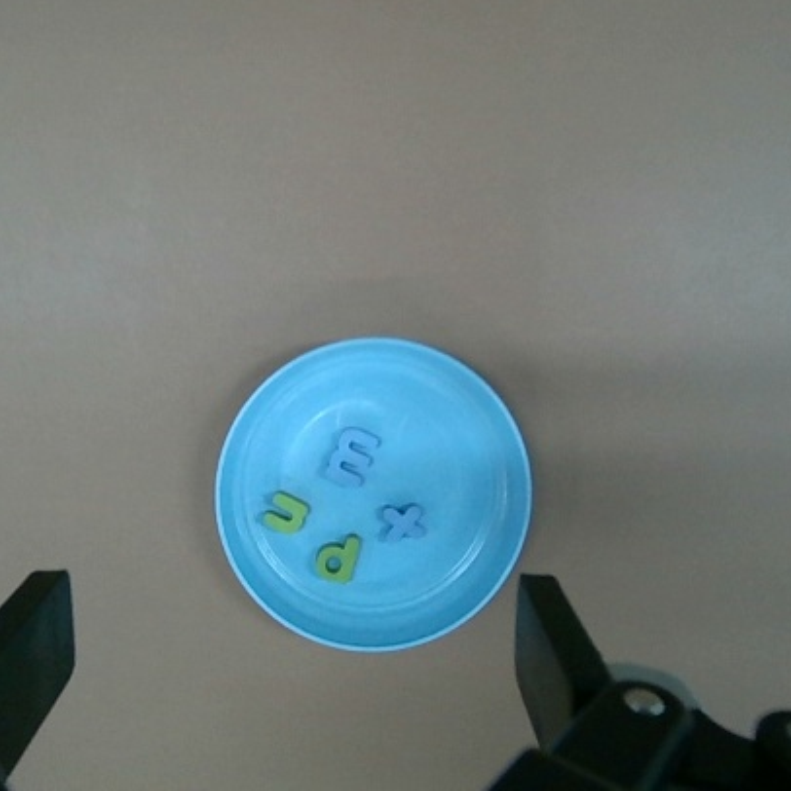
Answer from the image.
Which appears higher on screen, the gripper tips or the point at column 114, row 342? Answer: The point at column 114, row 342.
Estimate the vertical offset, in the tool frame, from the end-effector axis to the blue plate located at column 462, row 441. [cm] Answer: Down: 4 centimetres.
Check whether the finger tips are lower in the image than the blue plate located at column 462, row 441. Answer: Yes.
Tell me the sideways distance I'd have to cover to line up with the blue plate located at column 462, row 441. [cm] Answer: Right: 9 centimetres.
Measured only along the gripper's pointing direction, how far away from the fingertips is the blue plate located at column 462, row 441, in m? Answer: 0.33 metres.
